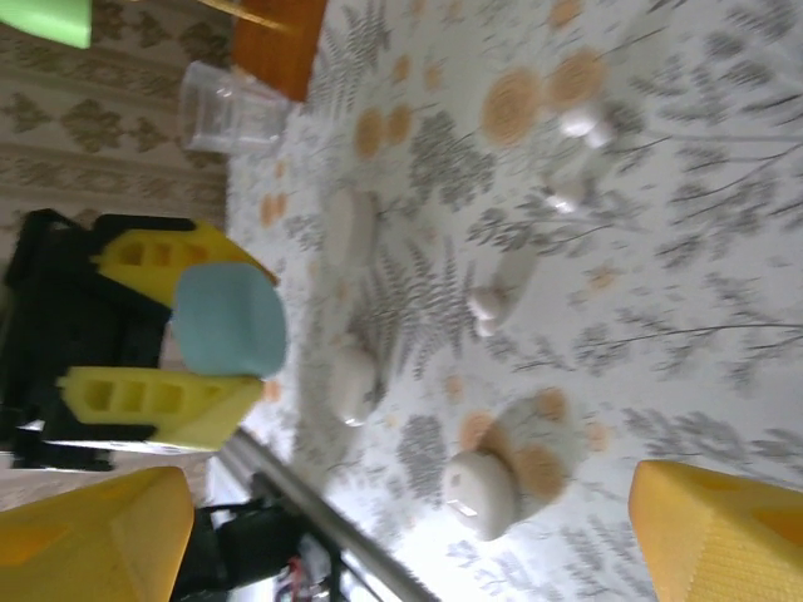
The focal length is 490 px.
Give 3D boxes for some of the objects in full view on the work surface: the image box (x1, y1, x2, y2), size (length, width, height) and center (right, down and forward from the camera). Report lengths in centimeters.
1. white round container: [442, 452, 517, 541]; [4.2, 3.9, 2.2]; [4.7, 10.5, 27.3] cm

